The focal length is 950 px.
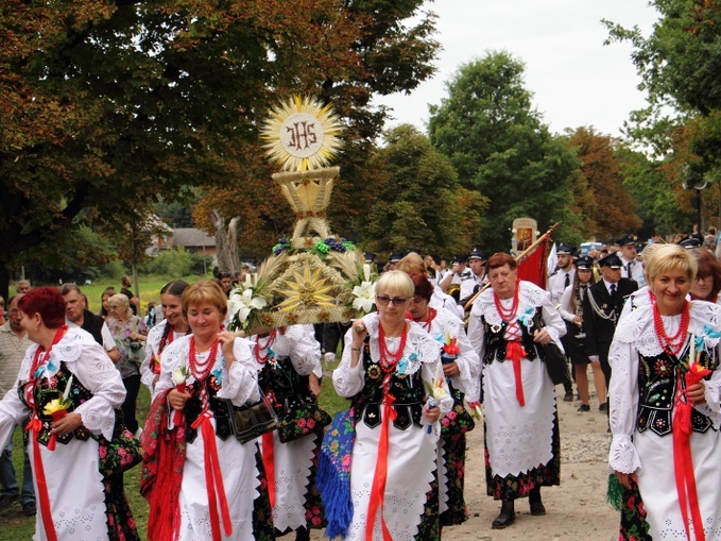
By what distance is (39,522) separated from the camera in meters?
5.98

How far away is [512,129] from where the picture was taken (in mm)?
60000

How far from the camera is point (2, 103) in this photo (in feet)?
41.6

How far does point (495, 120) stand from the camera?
61.7 metres

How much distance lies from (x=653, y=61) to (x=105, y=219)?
2161 cm

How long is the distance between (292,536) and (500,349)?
7.94 feet

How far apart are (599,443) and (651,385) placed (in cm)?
612

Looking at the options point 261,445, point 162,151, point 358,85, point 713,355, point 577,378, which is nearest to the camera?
point 713,355

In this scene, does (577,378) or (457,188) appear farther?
(457,188)

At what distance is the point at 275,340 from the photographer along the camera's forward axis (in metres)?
7.32

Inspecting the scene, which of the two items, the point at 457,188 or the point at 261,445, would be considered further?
the point at 457,188

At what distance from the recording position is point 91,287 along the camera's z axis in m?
61.9

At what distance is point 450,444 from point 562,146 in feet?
185

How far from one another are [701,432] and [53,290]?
398 centimetres

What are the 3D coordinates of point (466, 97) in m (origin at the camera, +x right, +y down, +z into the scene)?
(6.88, -11.21, 61.66)

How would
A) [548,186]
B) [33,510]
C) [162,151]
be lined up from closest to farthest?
1. [33,510]
2. [162,151]
3. [548,186]

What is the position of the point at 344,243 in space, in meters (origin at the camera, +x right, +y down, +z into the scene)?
(-0.12, -0.20, 7.29)

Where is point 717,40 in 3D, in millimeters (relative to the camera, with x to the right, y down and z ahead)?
(8350, -5368, 22269)

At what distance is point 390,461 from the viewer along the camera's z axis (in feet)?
19.8

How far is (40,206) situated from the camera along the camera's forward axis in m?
16.5

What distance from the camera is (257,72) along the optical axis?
1904 centimetres

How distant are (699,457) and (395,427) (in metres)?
1.84

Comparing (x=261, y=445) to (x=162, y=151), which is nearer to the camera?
(x=261, y=445)
